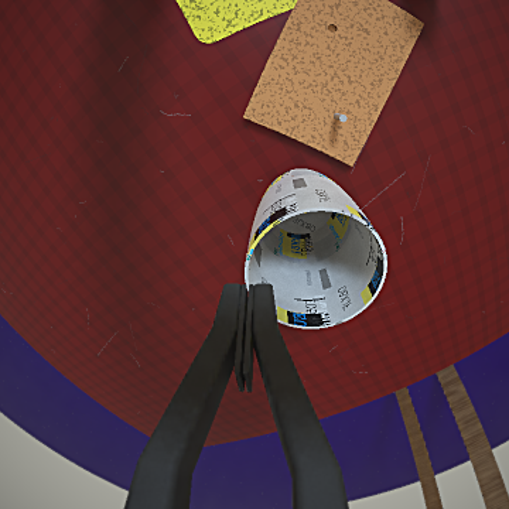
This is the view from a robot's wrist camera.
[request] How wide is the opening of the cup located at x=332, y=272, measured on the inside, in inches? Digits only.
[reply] 2.9
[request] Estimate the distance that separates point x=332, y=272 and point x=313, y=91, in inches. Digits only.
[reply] 5.4
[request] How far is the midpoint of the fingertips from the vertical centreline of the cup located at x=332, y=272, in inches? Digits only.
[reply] 1.4
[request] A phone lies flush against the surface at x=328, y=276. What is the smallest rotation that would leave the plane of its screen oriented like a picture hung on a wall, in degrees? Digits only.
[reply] 2
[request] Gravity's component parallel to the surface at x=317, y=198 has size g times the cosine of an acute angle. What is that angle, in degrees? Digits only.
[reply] 0
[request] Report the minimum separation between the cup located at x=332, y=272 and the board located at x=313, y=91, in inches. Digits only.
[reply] 0.7
